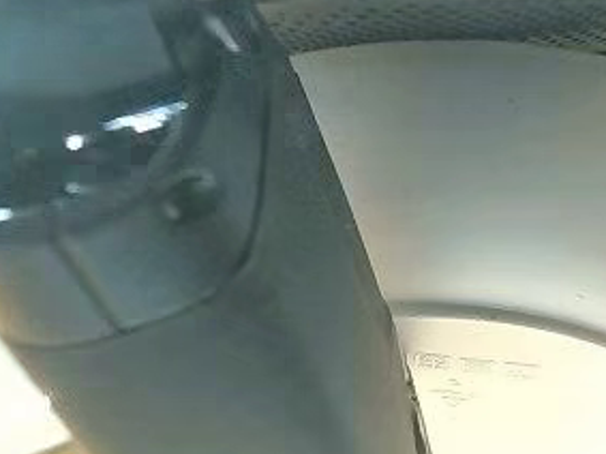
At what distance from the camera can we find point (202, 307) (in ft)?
0.233

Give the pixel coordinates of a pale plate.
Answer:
(596, 309)

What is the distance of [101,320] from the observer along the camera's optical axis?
0.242 ft

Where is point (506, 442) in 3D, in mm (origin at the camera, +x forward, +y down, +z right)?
(142, 51, 47)

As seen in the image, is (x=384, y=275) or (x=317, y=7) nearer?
(x=317, y=7)

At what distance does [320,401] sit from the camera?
3.78 inches

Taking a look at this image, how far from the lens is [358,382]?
103mm

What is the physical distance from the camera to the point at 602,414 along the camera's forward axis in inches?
5.01

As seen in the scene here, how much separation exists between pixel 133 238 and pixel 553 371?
0.308 feet

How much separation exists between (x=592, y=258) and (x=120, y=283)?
0.267 feet

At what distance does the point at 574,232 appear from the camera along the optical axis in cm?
10.9

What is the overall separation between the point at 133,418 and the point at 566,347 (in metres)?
0.081

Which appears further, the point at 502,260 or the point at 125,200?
the point at 502,260

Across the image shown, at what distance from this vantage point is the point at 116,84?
0.194 ft

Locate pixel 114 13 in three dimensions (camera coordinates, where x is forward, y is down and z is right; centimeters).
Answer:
(5.8, -1.7, -1.4)

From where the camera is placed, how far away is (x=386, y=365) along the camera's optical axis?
0.370 ft

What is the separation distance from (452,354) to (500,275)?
0.024 m

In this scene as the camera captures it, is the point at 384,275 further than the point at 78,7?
Yes
